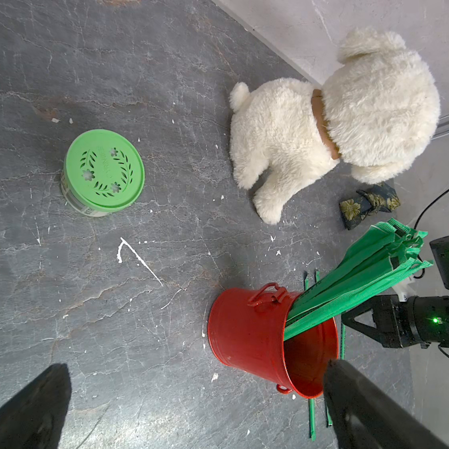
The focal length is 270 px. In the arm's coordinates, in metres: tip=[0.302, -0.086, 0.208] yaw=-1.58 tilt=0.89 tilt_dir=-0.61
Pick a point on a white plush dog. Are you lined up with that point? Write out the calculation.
White plush dog: pixel (367, 122)
Spot straight below the gripper: (80, 328)
Error right in the image ≈ 0.231 m
Error up in the image ≈ 0.193 m
Image right, in the arm's axes = (cos(yaw), sin(yaw)) = (cos(-1.58), sin(-1.58)) = (-0.009, -1.000)
Image up, in the arm's axes = (-sin(yaw), cos(yaw)) = (1.000, -0.009)
Move = error right × image right + error up × image up = 0.231 × (-0.009, -1.000) + 0.193 × (1.000, -0.009) = (0.191, -0.233) m
Target = tip + move = (0.302, -0.086) + (0.191, -0.233) = (0.493, -0.319) m
Length of the move = √(0.191² + (-0.233)²) = 0.301 m
Lined up (within 0.02 m)? 0.301 ≥ 0.02, so no
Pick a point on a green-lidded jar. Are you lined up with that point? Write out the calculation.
Green-lidded jar: pixel (104, 176)
Spot straight below the gripper: (80, 328)
Error right in the image ≈ -0.003 m
Error up in the image ≈ 0.120 m
Image right, in the arm's axes = (cos(yaw), sin(yaw)) = (cos(-1.58), sin(-1.58)) = (-0.009, -1.000)
Image up, in the arm's axes = (-sin(yaw), cos(yaw)) = (1.000, -0.009)
Move = error right × image right + error up × image up = -0.003 × (-0.009, -1.000) + 0.120 × (1.000, -0.009) = (0.120, 0.002) m
Target = tip + move = (0.302, -0.086) + (0.120, 0.002) = (0.422, -0.084) m
Length of the move = √(0.120² + 0.002²) = 0.120 m
Lined up (within 0.02 m)? 0.120 ≥ 0.02, so no
